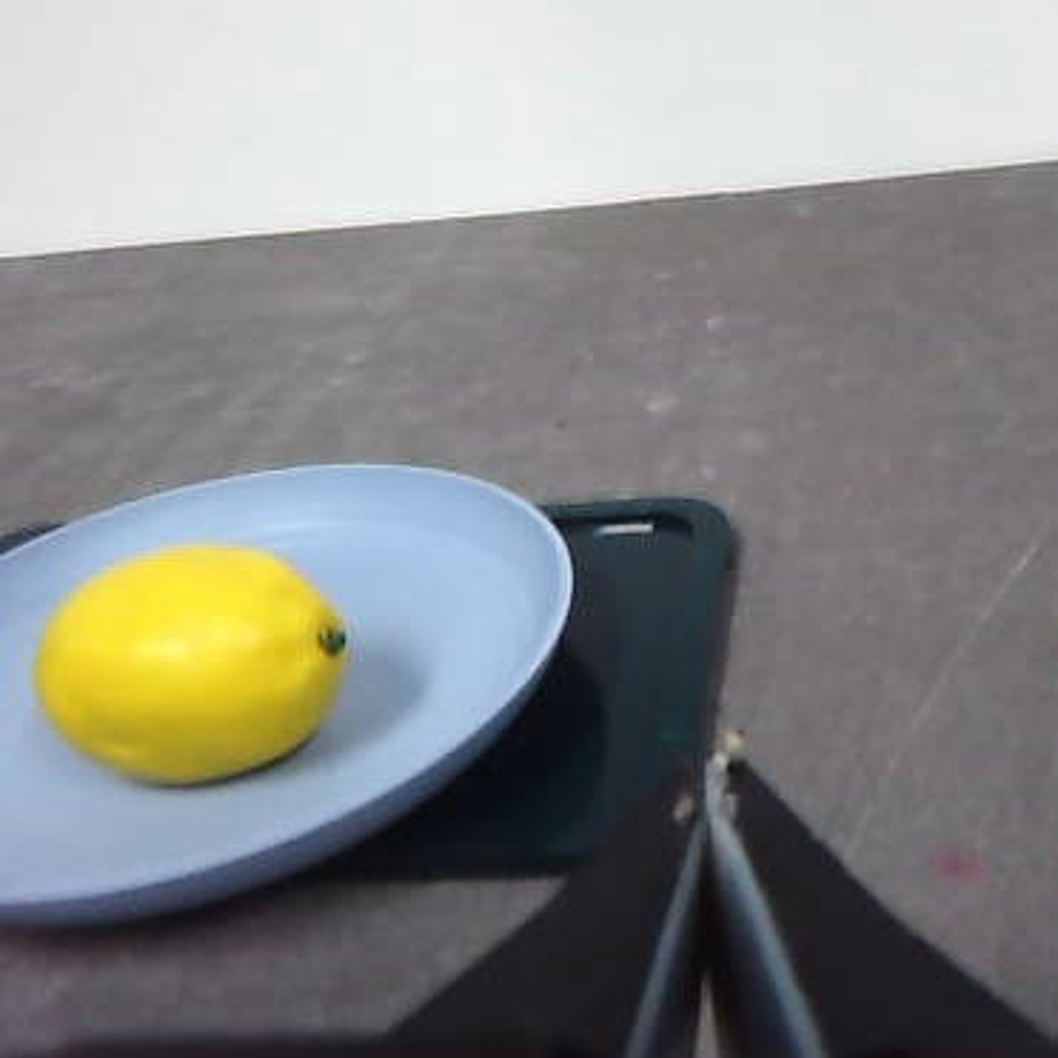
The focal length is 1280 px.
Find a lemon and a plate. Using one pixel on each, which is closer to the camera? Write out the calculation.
Lemon: at (189, 663), depth ≈ 30.6 cm
Plate: at (440, 591), depth ≈ 38.8 cm
Compare the depths: 30.6 < 38.8
Answer: lemon
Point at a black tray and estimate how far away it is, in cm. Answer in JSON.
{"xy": [643, 634], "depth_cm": 37.2}
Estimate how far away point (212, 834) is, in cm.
31.4
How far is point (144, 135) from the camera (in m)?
0.756
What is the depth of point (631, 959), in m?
0.089
